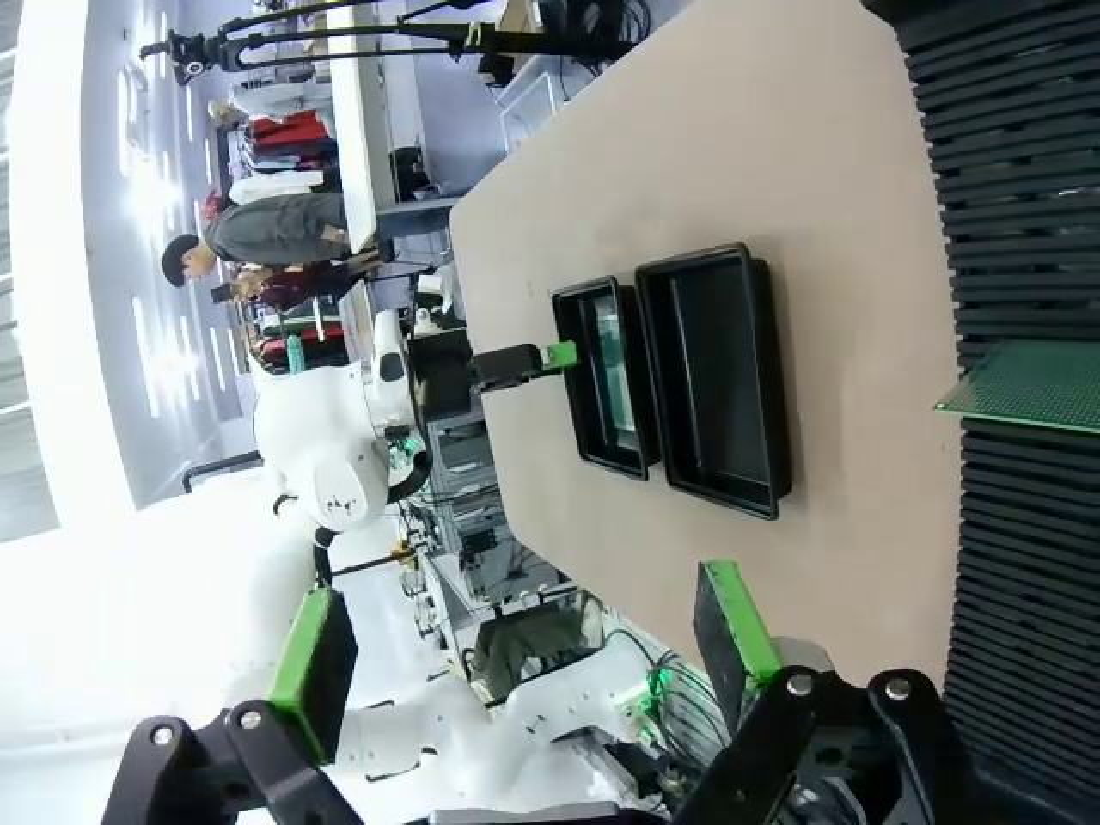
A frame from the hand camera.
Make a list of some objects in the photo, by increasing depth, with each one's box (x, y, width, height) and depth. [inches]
1. green circuit board: [935, 340, 165, 93]; 7.2 in
2. black ribbed rack: [865, 0, 235, 823]; 7.5 in
3. black plastic tray: [636, 244, 155, 275]; 18.4 in
4. black plastic tray: [552, 277, 108, 203]; 26.8 in
5. black tripod: [139, 0, 495, 86]; 39.6 in

